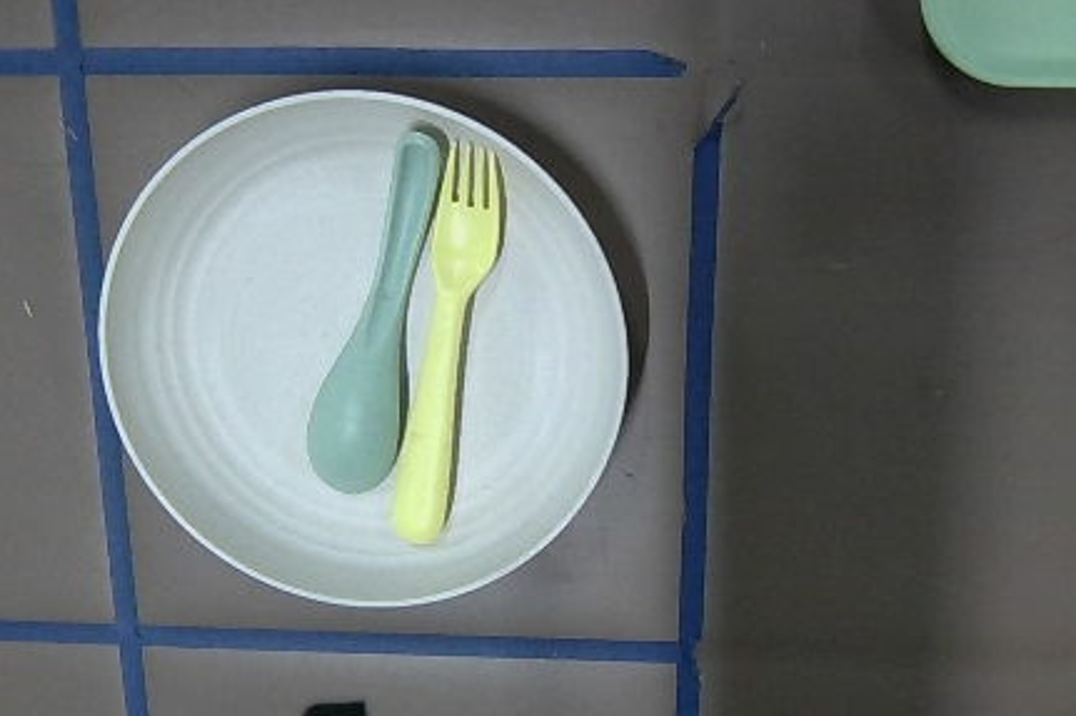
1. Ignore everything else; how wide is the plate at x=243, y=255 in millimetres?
205 mm
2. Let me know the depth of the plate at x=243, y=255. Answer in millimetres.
The plate at x=243, y=255 sits about 461 mm away.
